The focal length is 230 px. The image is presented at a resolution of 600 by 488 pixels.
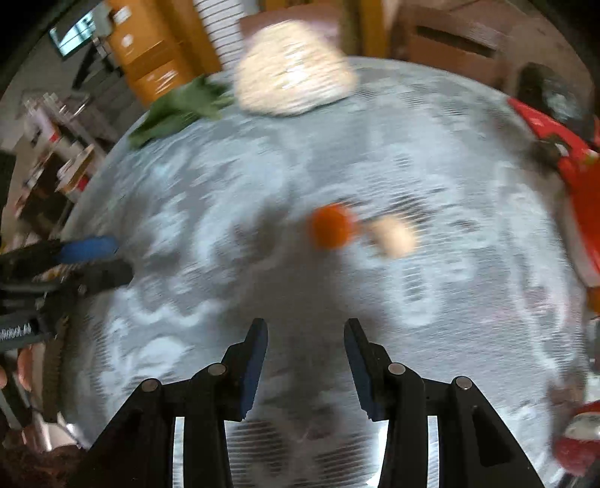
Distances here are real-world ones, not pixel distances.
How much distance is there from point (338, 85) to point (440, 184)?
180 mm

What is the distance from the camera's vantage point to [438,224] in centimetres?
17.5

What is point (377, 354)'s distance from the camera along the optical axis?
0.281ft

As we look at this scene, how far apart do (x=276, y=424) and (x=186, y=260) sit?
0.534 feet

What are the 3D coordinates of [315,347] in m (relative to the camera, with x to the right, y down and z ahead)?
(0.010, 0.061, 0.157)

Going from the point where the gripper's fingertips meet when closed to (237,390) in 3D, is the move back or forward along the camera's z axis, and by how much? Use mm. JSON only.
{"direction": "back", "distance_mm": 60}

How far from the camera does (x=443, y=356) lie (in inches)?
5.34

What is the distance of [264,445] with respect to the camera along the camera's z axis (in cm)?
13.1

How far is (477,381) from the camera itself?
0.395 feet

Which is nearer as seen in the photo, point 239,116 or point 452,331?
point 452,331

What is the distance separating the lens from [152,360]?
0.17 meters

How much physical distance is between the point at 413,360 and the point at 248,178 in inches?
8.78

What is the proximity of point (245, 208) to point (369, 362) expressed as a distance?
6.99 inches

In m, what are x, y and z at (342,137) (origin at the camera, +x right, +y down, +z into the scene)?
(0.046, -0.139, 0.231)

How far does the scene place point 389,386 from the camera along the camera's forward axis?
70 mm

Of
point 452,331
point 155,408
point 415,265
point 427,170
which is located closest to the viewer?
point 155,408

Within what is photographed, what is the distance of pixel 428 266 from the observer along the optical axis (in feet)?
0.54

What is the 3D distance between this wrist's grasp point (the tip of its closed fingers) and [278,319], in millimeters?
46

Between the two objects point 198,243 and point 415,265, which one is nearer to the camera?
point 415,265

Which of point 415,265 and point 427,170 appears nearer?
point 415,265

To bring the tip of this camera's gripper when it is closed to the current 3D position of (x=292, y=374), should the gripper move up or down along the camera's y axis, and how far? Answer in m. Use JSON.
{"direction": "down", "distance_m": 0.044}

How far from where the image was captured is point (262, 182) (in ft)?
0.72

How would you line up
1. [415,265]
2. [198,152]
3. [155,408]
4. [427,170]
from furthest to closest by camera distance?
[198,152]
[427,170]
[415,265]
[155,408]

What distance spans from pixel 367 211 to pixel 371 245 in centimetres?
3.2

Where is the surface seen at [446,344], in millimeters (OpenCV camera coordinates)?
(107, 60, 139)

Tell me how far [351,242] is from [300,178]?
85 millimetres

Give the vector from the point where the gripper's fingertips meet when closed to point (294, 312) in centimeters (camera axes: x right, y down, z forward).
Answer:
(-0.6, 0.1, 4.1)
